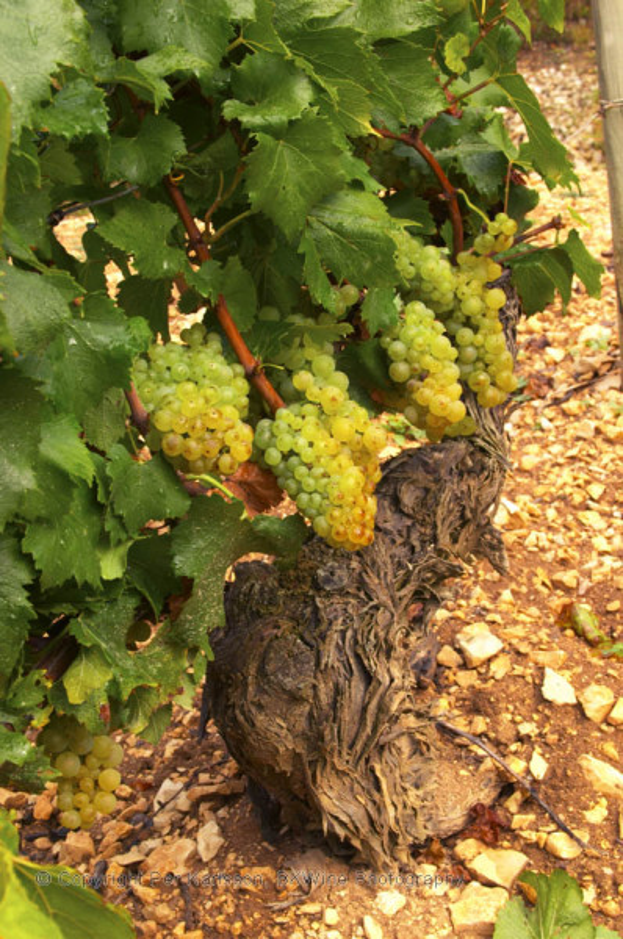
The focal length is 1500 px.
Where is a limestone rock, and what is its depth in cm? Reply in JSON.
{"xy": [498, 867], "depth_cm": 113.2}
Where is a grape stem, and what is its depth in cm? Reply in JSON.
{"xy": [221, 305], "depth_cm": 95.1}
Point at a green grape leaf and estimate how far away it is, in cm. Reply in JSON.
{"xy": [218, 553], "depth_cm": 95.7}
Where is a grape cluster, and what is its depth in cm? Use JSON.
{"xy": [451, 330], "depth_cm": 108.8}
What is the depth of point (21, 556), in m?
0.88
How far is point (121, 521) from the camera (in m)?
0.91
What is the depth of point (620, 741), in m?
1.25
